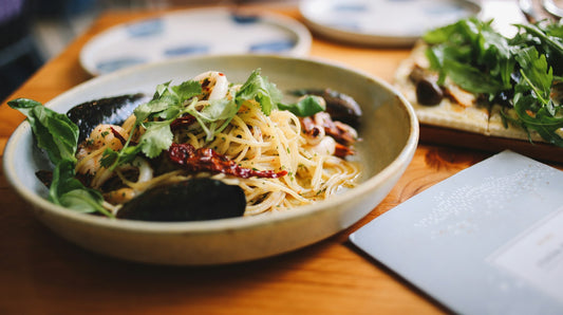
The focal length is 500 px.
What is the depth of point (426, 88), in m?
0.37
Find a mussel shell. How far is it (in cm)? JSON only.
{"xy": [186, 202], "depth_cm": 24.9}
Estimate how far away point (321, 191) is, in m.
0.32
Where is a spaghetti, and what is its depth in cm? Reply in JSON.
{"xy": [224, 148], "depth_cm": 31.3}
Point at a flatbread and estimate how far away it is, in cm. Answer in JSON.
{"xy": [454, 109], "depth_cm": 36.9}
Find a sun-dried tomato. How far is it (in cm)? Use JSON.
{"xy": [213, 162], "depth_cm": 28.3}
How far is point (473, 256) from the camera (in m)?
0.25
